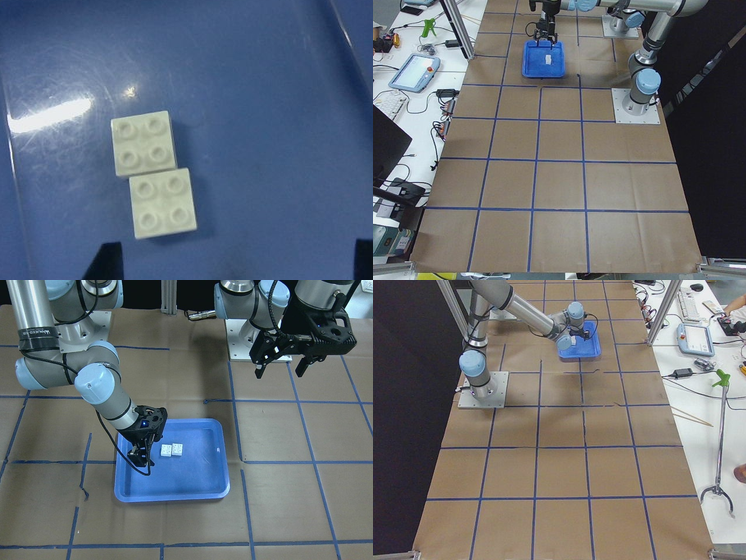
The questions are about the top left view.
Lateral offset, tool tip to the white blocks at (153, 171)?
left: 4.1 cm
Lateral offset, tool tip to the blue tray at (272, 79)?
right: 2.7 cm
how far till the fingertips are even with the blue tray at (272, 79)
~8.0 cm
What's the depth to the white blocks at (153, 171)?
~20.1 cm
